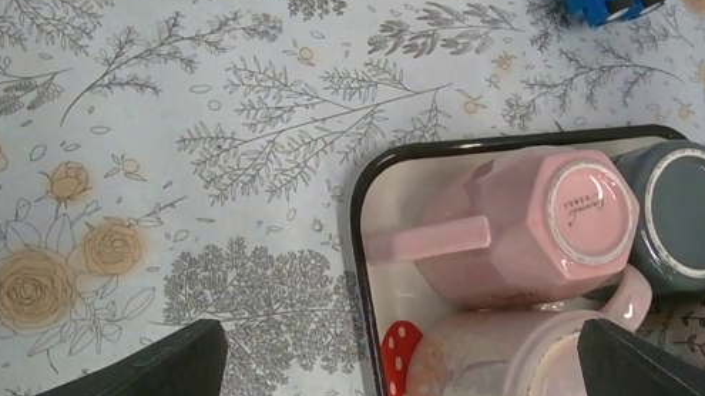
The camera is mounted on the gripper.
<question>If someone pokes the right side of the dark mug at x=681, y=180 from the camera's perspective, does it slide closer or farther with respect to the pink mug at x=519, y=241?</question>
<answer>Closer</answer>
<question>Which of the dark mug at x=681, y=180 or the pink mug at x=519, y=241 leaves more empty space between itself and the bottom of the image?</question>
<answer>The dark mug</answer>
